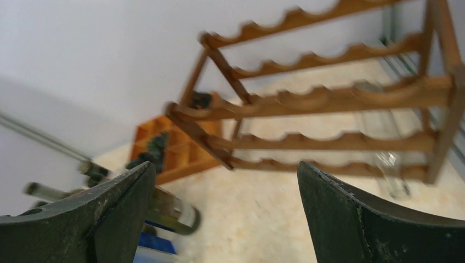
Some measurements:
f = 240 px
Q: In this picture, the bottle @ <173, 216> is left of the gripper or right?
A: Pretty sure it's left.
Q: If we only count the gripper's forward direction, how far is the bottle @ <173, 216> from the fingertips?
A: Roughly 114 millimetres ahead of the tips.
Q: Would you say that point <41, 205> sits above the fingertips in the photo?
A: Nope.
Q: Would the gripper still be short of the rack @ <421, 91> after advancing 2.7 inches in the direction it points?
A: Yep
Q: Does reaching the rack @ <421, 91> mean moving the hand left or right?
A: Pretty sure it's right.
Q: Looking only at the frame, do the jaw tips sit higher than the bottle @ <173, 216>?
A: Yep.
